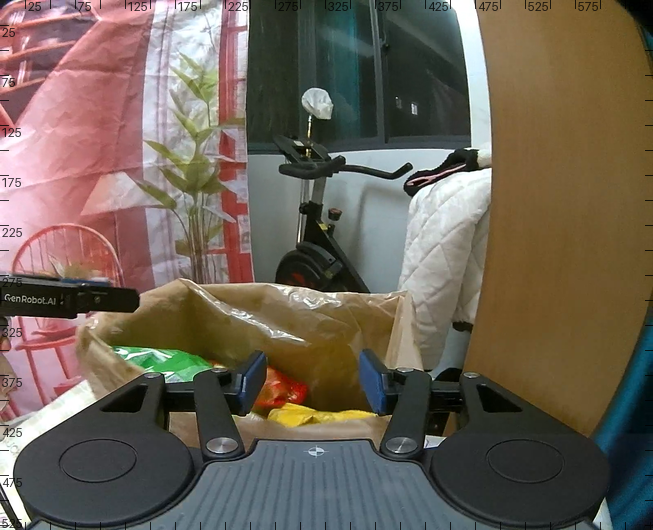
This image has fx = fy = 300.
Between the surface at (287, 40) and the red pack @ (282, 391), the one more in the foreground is the red pack @ (282, 391).
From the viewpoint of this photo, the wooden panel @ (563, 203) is 328 mm away.
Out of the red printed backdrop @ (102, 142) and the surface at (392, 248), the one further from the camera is the surface at (392, 248).
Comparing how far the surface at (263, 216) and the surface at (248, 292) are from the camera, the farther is the surface at (263, 216).
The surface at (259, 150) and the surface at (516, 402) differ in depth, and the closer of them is the surface at (516, 402).
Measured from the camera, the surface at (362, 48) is 1302 mm away.
